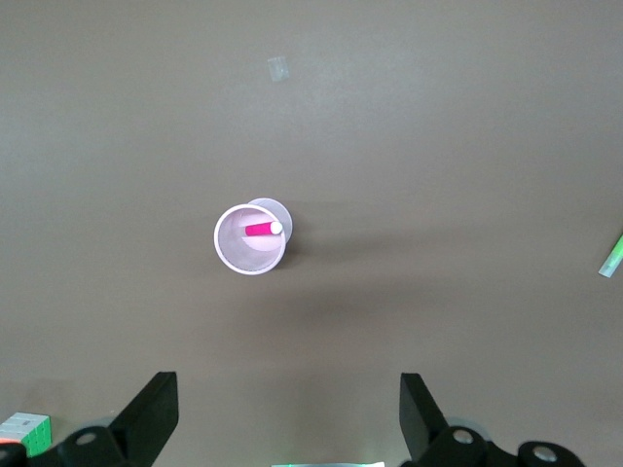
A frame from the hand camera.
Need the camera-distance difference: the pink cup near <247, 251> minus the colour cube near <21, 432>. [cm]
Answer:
-12.0
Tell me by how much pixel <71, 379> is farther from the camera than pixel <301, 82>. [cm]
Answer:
14.7
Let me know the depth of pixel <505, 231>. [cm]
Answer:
53.8
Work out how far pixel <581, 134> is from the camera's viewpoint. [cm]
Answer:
50.0
